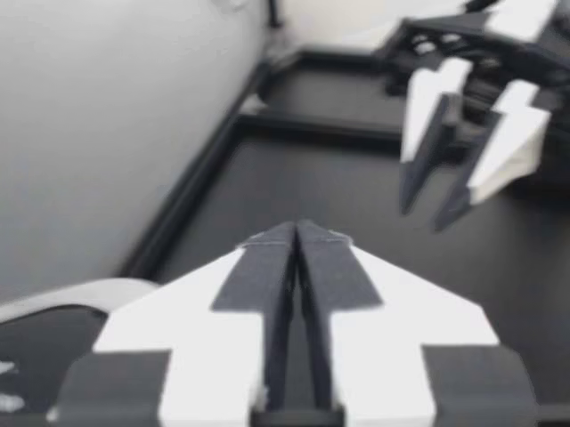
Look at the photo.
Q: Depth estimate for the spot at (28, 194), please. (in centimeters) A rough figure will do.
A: 43 centimeters
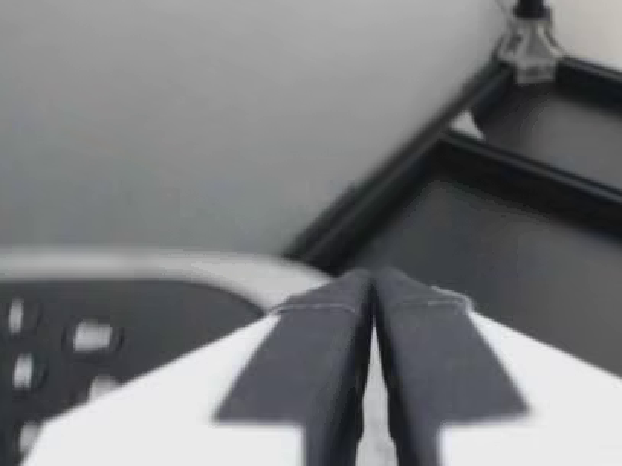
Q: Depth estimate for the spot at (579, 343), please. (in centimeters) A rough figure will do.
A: 55 centimeters
